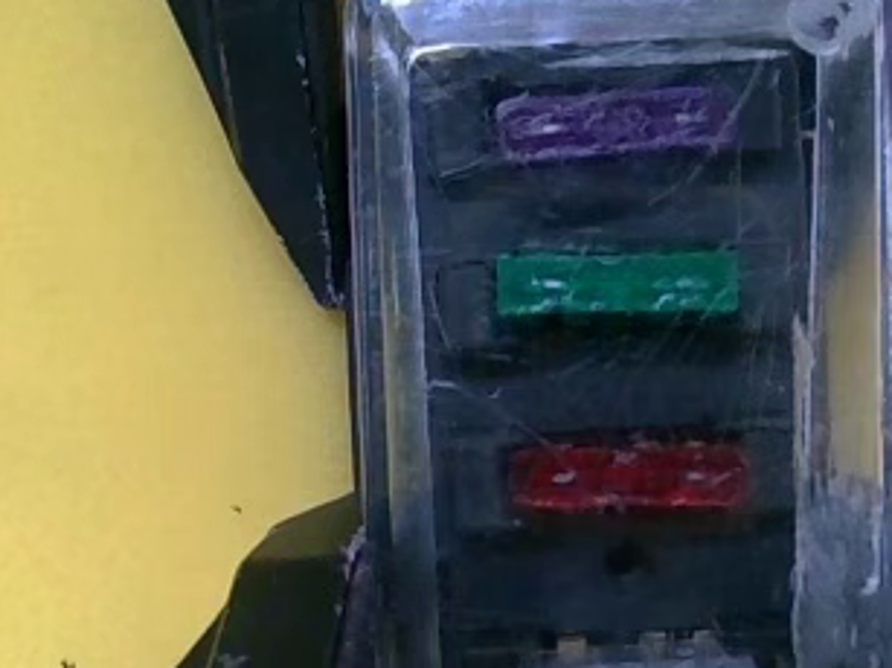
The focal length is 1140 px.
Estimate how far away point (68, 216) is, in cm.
11.7
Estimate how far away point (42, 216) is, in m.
0.117
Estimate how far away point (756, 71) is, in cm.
8.7
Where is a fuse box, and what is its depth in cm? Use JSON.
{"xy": [629, 158], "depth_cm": 8.8}
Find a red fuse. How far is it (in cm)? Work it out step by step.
Position in the image: (646, 477)
Opposite edges: (509, 477), (748, 477)
Apparent span = 748 - 509 = 239 px
Real span ≈ 1.8 cm
Depth = focal length * real span / apparent span = 1140 * 1.8 / 239 = 8.6 cm
